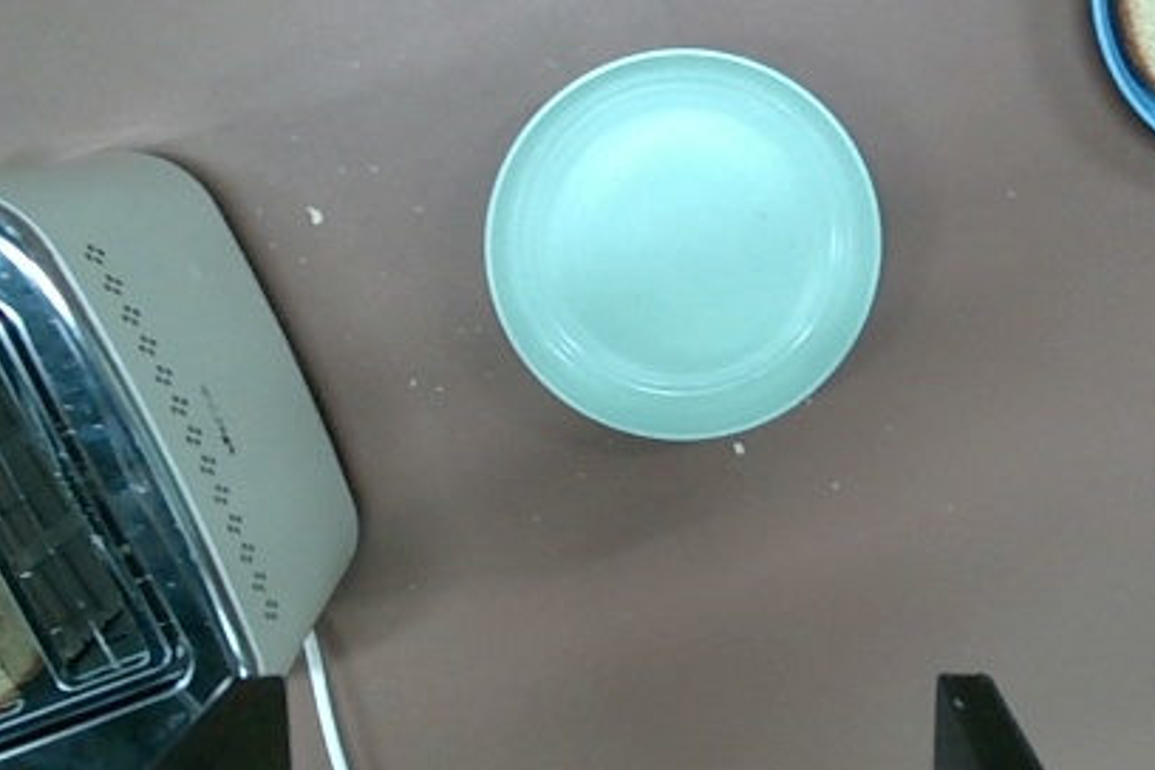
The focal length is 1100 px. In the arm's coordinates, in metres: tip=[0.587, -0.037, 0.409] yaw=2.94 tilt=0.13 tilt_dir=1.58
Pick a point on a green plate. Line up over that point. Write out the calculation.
Green plate: at (683, 247)
Where the gripper would land: (643, 234)
Gap right in the image ≈ 0.021 m
Gap up in the image ≈ -0.007 m
Image right, in the arm's axes = (cos(yaw), sin(yaw)) = (cos(2.94), sin(2.94)) = (-0.980, 0.200)
Image up, in the arm's axes = (-sin(yaw), cos(yaw)) = (-0.200, -0.980)
Move = gap right × image right + gap up × image up = 0.021 × (-0.980, 0.200) + (-0.007) × (-0.200, -0.980) = (-0.019, 0.011) m
New position = tip + move = (0.587, -0.037) + (-0.019, 0.011) = (0.568, -0.026) m
Length of the move = √((-0.019)² + 0.011²) = 0.022 m
Lined up to begin with (within 0.02 m)? 0.022 ≥ 0.02, so no
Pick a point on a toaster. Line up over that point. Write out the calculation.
Toaster: at (43, 474)
Where the gripper would land: (643, 234)
Gap right in the image ≈ -0.238 m
Gap up in the image ≈ -0.065 m
Image right, in the arm's axes = (cos(yaw), sin(yaw)) = (cos(2.94), sin(2.94)) = (-0.980, 0.200)
Image up, in the arm's axes = (-sin(yaw), cos(yaw)) = (-0.200, -0.980)
Move = gap right × image right + gap up × image up = -0.238 × (-0.980, 0.200) + (-0.065) × (-0.200, -0.980) = (0.246, 0.016) m
New position = tip + move = (0.587, -0.037) + (0.246, 0.016) = (0.833, -0.021) m
Length of the move = √(0.246² + 0.016²) = 0.247 m
Lined up to begin with (within 0.02 m)? 0.247 ≥ 0.02, so no
